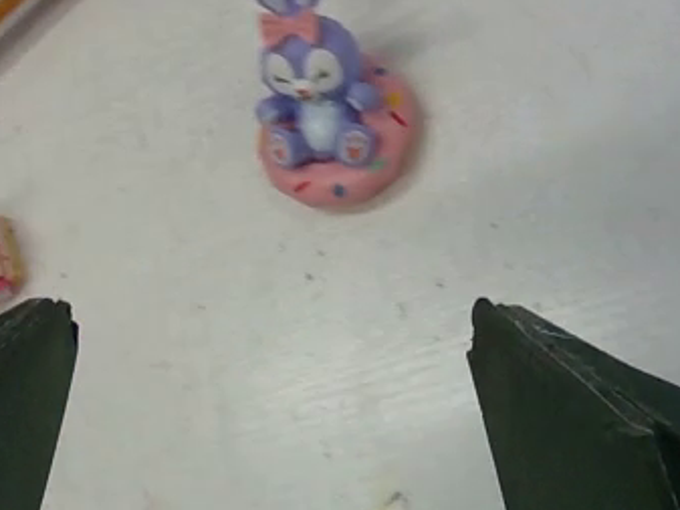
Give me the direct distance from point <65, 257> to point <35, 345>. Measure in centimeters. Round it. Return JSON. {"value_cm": 24}
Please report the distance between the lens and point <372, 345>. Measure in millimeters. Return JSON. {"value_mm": 291}
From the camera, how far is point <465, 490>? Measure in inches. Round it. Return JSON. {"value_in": 11}
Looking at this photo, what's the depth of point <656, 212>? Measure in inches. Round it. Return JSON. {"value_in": 10}
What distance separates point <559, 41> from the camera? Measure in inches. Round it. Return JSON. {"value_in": 11}
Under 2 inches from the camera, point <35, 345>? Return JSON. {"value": false}
